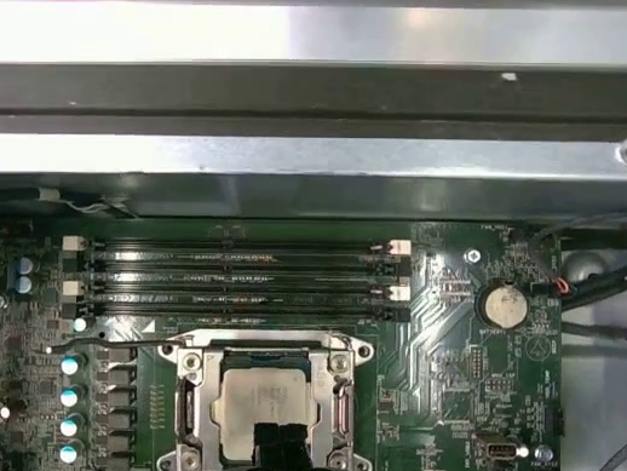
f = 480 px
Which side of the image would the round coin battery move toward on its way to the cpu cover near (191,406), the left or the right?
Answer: Left
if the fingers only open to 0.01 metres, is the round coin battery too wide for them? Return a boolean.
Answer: True
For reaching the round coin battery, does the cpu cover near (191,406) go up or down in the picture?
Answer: Up
